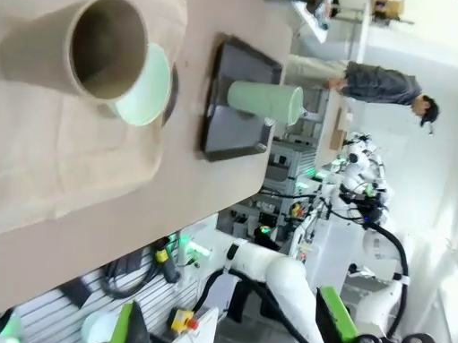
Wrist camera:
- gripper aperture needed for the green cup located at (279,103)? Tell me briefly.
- Maybe 7.6 centimetres.
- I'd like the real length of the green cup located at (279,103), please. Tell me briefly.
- close to 17.8 centimetres
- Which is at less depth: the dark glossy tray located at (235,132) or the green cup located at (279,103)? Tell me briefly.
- the green cup
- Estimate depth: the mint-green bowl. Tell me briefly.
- About 44.3 centimetres.
